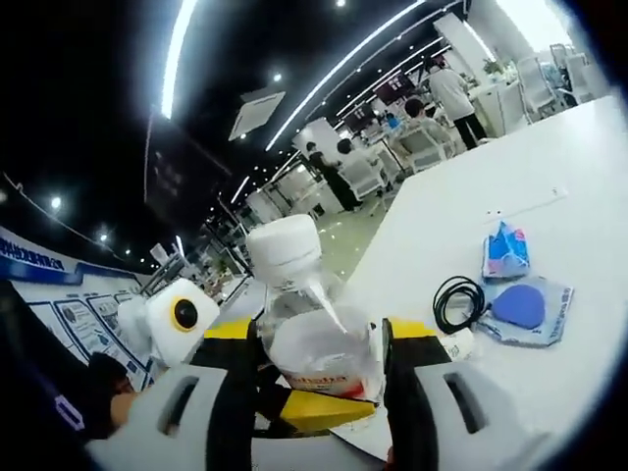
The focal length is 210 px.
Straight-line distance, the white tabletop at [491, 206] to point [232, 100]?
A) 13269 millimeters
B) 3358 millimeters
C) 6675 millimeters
B
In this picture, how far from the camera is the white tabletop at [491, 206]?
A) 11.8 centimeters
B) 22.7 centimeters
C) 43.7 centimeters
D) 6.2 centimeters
C
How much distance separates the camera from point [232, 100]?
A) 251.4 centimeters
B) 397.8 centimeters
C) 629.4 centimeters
A
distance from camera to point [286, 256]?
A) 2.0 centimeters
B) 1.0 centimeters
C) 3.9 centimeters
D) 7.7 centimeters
D
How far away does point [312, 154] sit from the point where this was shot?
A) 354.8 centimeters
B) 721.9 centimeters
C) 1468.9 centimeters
A
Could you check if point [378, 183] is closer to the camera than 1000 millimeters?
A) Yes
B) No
B
